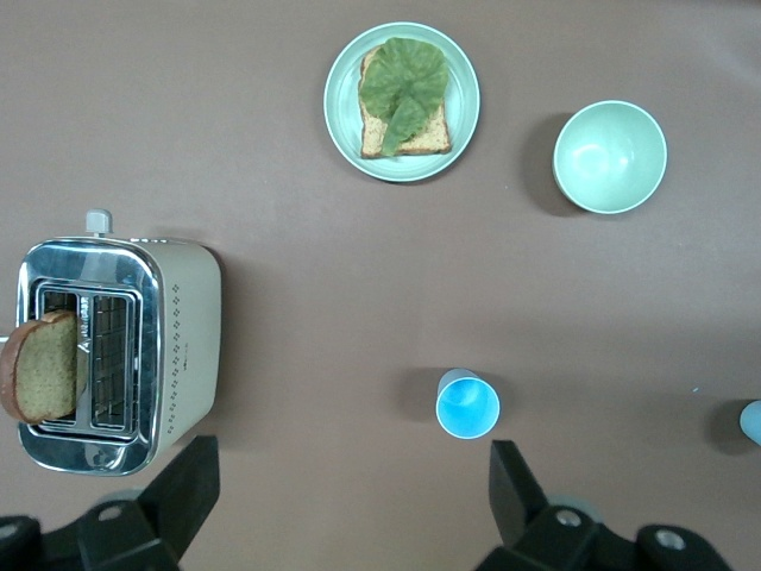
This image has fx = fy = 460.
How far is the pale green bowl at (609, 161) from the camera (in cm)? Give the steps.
Physical size ≈ 13.4 cm
Edge pixels: (553, 157), (666, 157)
Size in the image = 666 - 553 = 113 px
Distance = focal length × physical size / size in the image = 460 × 13.4 / 113 = 54.5 cm
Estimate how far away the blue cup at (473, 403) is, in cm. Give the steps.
Physical size ≈ 8.5 cm
Edge pixels: (436, 403), (500, 403)
Size in the image = 500 - 436 = 64 px
Distance = focal length × physical size / size in the image = 460 × 8.5 / 64 = 61.1 cm
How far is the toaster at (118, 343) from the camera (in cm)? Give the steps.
Physical size ≈ 25.1 cm
Edge pixels: (118, 239), (118, 475)
Size in the image = 475 - 239 = 236 px
Distance = focal length × physical size / size in the image = 460 × 25.1 / 236 = 48.9 cm
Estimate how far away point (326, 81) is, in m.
0.609
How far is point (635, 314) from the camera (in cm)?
62.3
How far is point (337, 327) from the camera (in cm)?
63.8
